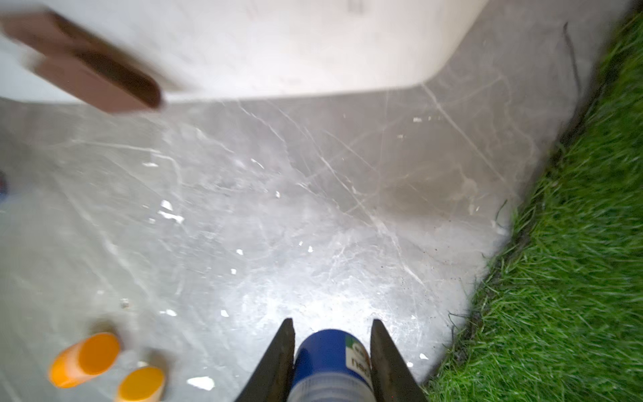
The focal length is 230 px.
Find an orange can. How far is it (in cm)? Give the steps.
Location: (85, 359)
Edges: (76, 343), (92, 378)
Apparent size = √((92 - 76)² + (378 - 343)²) = 38 px
True size ≈ 3.1 cm
Depth = focal length · true size / apparent size = 230 · 3.1 / 38 = 18.8 cm
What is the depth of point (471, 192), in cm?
17.9
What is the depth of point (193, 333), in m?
0.21
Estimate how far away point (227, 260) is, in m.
0.20
